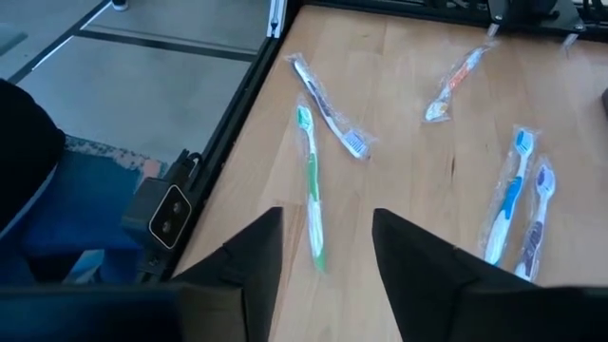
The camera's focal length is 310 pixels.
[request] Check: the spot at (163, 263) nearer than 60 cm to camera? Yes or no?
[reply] yes
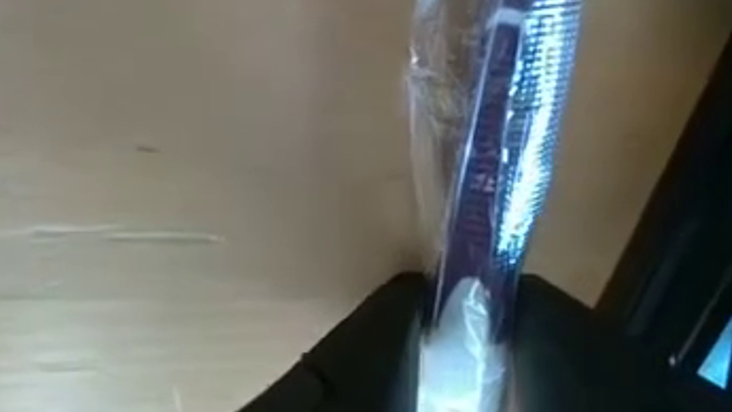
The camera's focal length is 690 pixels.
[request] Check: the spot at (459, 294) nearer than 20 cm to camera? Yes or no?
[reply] yes
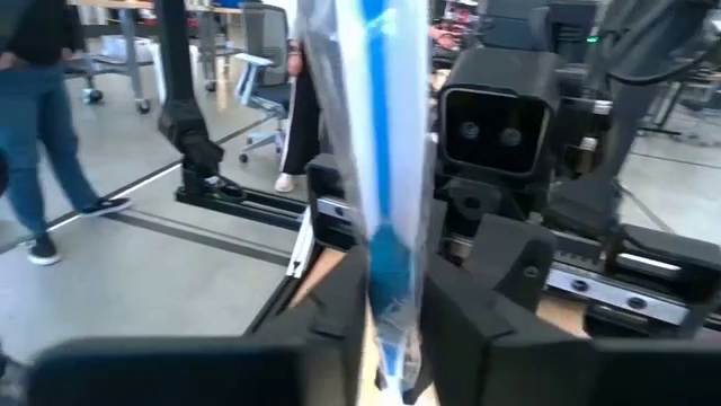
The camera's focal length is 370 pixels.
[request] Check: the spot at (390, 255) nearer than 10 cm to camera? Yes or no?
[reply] yes
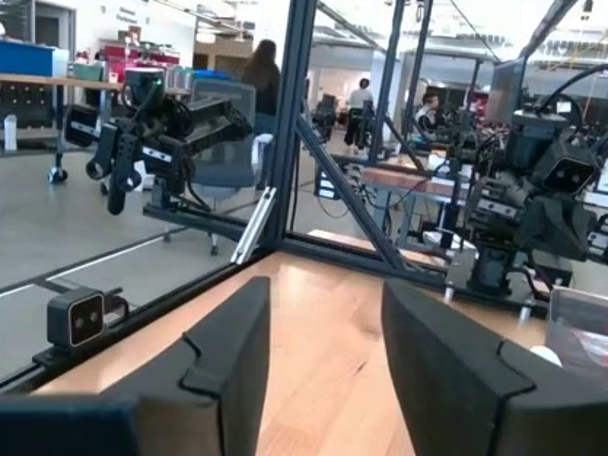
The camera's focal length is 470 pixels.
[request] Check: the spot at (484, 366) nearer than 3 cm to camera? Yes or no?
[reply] no
